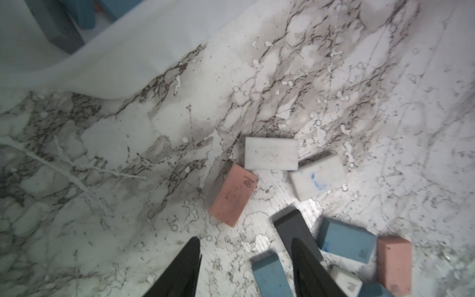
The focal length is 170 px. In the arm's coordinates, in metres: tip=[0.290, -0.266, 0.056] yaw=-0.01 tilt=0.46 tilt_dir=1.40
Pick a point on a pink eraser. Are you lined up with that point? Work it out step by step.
Pink eraser: pixel (232, 195)
Spot straight below the gripper: (239, 218)
Gap right in the image ≈ -0.004 m
Gap up in the image ≈ 0.017 m
Image right, in the arm's axes = (cos(yaw), sin(yaw)) = (cos(-0.01), sin(-0.01)) = (1.000, -0.010)
Image up, in the arm's axes = (-sin(yaw), cos(yaw)) = (0.010, 1.000)
Move = gap right * image right + gap up * image up = -0.004 * (1.000, -0.010) + 0.017 * (0.010, 1.000) = (-0.004, 0.017) m
New position = tip + move = (0.290, -0.266) + (-0.004, 0.017) = (0.286, -0.249) m
Length of the move = sqrt((-0.004)^2 + 0.017^2) = 0.017 m
Lined up (within 0.02 m)? 0.017 < 0.02, so yes
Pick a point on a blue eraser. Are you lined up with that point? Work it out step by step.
Blue eraser: pixel (270, 275)
Spot straight below the gripper: (239, 218)
Gap right in the image ≈ 0.025 m
Gap up in the image ≈ -0.045 m
Image right, in the arm's axes = (cos(yaw), sin(yaw)) = (cos(-0.01), sin(-0.01)) = (1.000, -0.010)
Image up, in the arm's axes = (-sin(yaw), cos(yaw)) = (0.010, 1.000)
Move = gap right * image right + gap up * image up = 0.025 * (1.000, -0.010) + (-0.045) * (0.010, 1.000) = (0.025, -0.045) m
New position = tip + move = (0.290, -0.266) + (0.025, -0.045) = (0.315, -0.311) m
Length of the move = sqrt(0.025^2 + (-0.045)^2) = 0.051 m
Lined up (within 0.02 m)? 0.051 >= 0.02, so no
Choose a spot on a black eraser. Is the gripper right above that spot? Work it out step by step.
Black eraser: pixel (293, 229)
Spot straight below the gripper: (239, 218)
Gap right in the image ≈ 0.044 m
Gap up in the image ≈ -0.010 m
Image right, in the arm's axes = (cos(yaw), sin(yaw)) = (cos(-0.01), sin(-0.01)) = (1.000, -0.010)
Image up, in the arm's axes = (-sin(yaw), cos(yaw)) = (0.010, 1.000)
Move = gap right * image right + gap up * image up = 0.044 * (1.000, -0.010) + (-0.010) * (0.010, 1.000) = (0.044, -0.010) m
New position = tip + move = (0.290, -0.266) + (0.044, -0.010) = (0.334, -0.276) m
Length of the move = sqrt(0.044^2 + (-0.010)^2) = 0.045 m
Lined up (within 0.02 m)? 0.045 >= 0.02, so no
